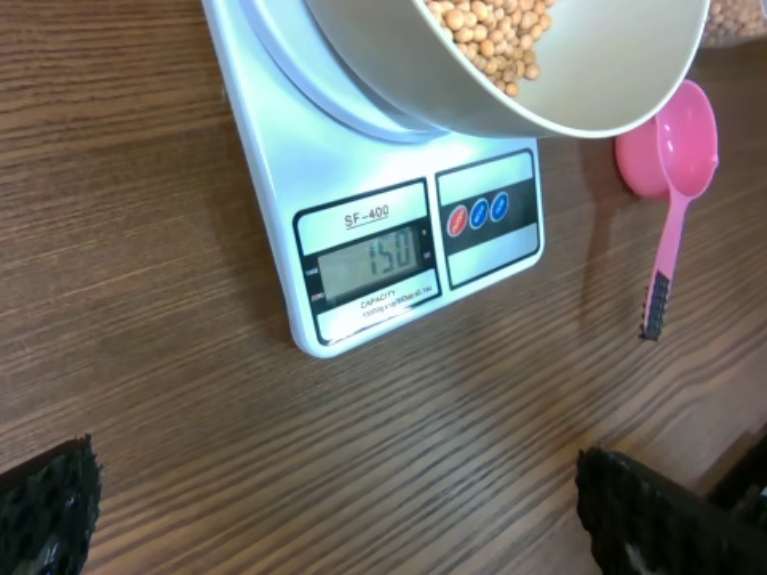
which one closer to gripper, the bowl @ (x=617, y=45) or the scale display @ (x=379, y=257)? Answer in a sentence.
That would be the scale display.
Give the straight-line distance between the pink plastic scoop and the tool tip. (Unit: cm) Tell me briefly.
Roughly 33.4 centimetres.
